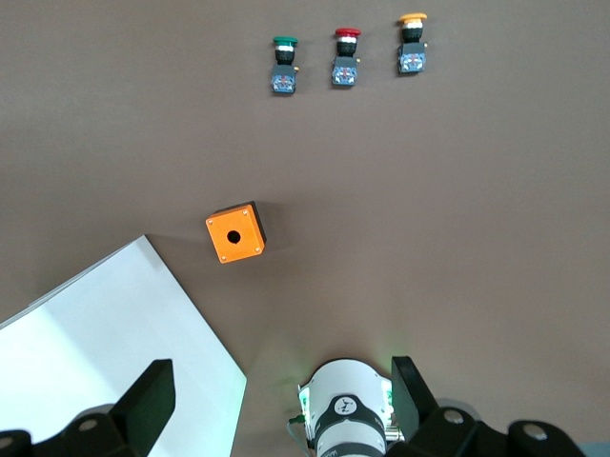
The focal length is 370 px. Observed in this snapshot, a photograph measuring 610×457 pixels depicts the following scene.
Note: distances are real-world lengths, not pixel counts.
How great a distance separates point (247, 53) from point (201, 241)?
32.2 cm

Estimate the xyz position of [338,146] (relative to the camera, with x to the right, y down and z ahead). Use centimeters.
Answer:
(5.2, -13.7, 60.2)

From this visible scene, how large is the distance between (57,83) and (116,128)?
11.1cm

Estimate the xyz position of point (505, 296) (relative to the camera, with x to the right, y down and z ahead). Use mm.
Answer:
(363, 122, 671)

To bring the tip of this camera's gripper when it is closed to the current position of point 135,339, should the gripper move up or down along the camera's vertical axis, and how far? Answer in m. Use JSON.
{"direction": "down", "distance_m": 0.090}

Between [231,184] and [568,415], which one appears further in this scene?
[568,415]

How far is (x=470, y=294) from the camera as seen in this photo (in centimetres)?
67.2

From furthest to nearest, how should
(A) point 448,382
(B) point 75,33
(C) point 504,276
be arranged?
(A) point 448,382
(C) point 504,276
(B) point 75,33

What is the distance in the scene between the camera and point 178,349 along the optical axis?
1.903 ft

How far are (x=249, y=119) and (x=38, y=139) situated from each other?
0.361 metres

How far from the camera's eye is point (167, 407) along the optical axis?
14.0cm

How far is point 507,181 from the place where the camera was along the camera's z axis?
0.608 meters

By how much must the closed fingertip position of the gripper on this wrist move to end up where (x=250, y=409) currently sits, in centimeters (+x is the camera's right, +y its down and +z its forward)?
(-10.9, 31.7, 60.5)

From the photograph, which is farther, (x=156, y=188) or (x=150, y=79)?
(x=156, y=188)

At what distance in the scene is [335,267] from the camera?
66.6 centimetres

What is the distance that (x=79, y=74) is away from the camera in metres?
0.583

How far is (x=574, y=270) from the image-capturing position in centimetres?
65.1

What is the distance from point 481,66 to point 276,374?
2.161 feet

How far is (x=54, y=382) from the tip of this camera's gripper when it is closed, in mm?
350

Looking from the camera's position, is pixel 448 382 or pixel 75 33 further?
pixel 448 382

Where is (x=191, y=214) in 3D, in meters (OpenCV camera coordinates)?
(-0.203, -0.027, 0.646)

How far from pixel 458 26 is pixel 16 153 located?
74.6 cm

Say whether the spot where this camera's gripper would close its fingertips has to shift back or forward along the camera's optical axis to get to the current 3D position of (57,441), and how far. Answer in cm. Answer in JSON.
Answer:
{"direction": "back", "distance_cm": 6.2}

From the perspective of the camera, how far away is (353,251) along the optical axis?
0.656 m

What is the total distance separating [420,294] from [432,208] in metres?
0.162

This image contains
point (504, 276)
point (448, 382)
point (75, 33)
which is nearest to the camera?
point (75, 33)

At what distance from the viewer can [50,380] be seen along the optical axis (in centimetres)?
38.2
